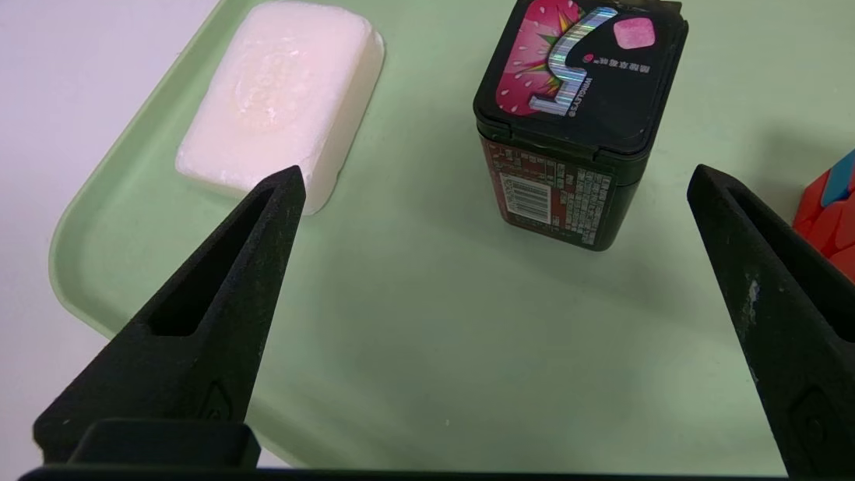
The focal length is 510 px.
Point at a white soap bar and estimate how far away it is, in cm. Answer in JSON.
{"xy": [282, 107], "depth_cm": 19.4}
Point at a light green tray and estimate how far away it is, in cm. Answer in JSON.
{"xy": [483, 347], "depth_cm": 17.7}
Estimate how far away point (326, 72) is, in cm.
19.7
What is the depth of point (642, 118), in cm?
11.0
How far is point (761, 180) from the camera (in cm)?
18.1
